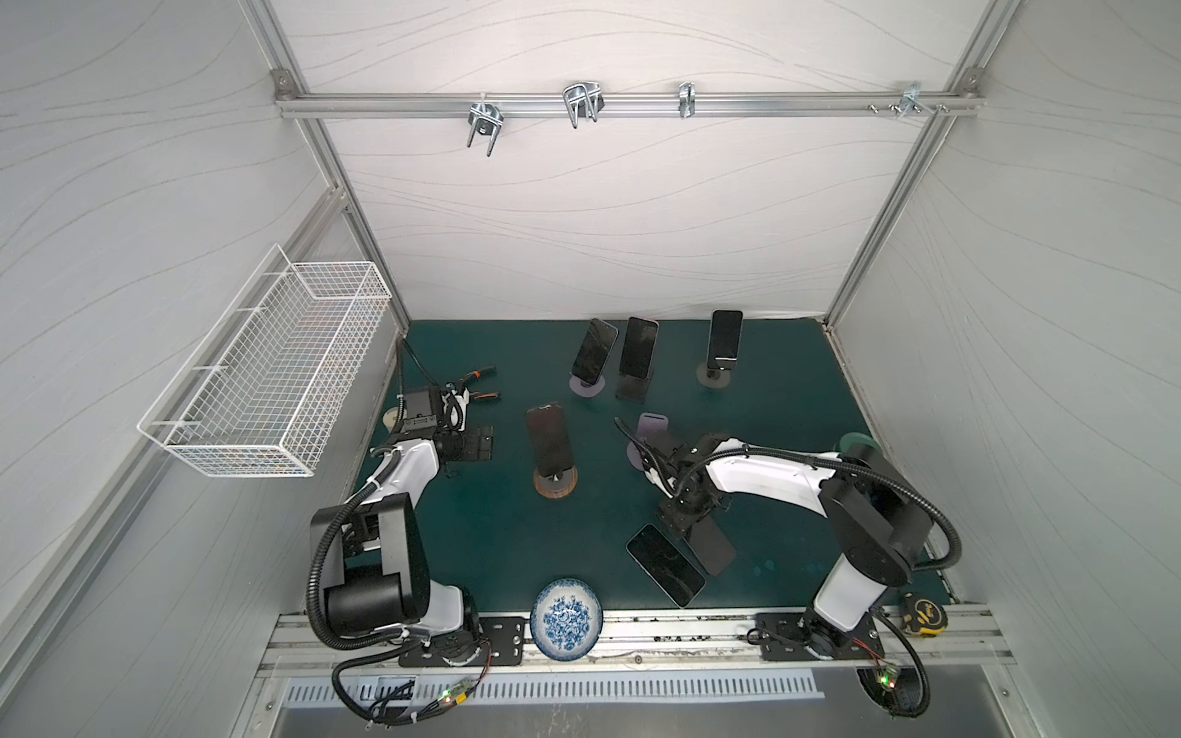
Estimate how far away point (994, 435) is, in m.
0.769
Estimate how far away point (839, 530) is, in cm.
48.2
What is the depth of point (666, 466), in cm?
73.0
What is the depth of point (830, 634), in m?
0.651
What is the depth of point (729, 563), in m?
0.825
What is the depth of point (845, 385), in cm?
111.9
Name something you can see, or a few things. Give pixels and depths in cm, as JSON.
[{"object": "black phone", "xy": [679, 579], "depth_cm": 104.9}, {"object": "black phone", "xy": [592, 357], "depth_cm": 129.7}, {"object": "black phone", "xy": [726, 330], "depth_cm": 105.3}, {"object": "black stand", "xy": [632, 388], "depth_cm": 111.1}, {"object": "grey stand", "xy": [711, 377], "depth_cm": 112.9}, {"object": "black phone", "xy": [638, 352], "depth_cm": 104.0}]
